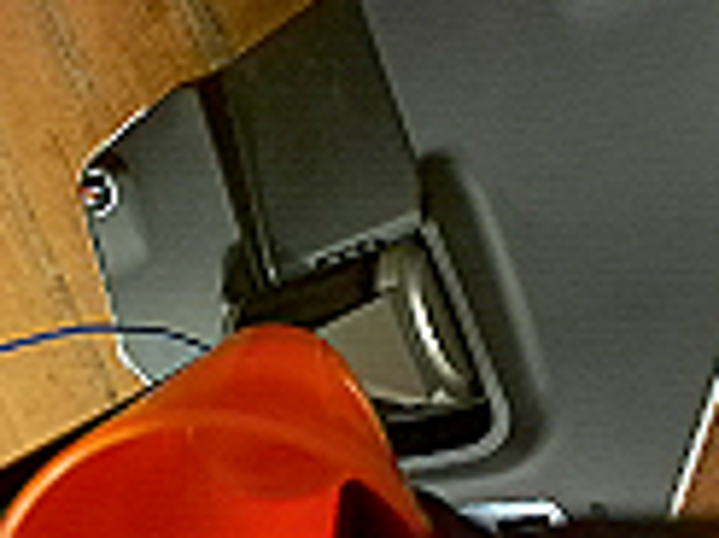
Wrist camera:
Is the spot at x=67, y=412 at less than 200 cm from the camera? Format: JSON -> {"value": true}
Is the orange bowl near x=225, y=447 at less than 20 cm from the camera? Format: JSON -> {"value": true}
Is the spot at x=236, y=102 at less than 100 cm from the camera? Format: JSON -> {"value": true}
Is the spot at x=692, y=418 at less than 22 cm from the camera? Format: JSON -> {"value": false}
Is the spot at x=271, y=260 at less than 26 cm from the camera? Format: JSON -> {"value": false}
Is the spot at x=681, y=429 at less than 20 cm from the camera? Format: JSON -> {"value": false}
